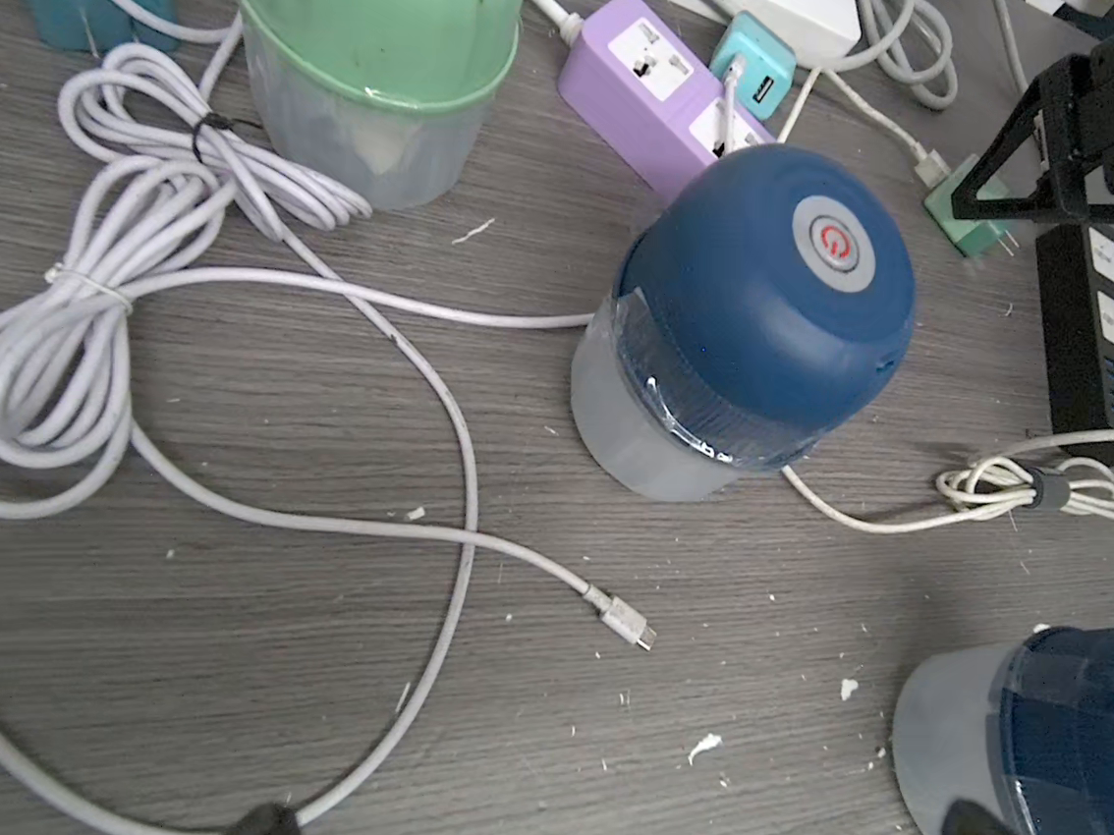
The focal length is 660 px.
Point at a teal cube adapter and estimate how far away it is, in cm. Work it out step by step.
Position in the image: (752, 40)
Edges: (722, 39), (786, 93)
Apparent span = √((786 − 722)² + (93 − 39)²) = 84 px
Actual span ≈ 4.1 cm
Depth = focal length × actual span / apparent span = 660 × 4.1 / 84 = 32.2 cm
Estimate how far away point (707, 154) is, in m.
0.300
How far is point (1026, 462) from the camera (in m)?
0.370
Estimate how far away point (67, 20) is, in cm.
22.1
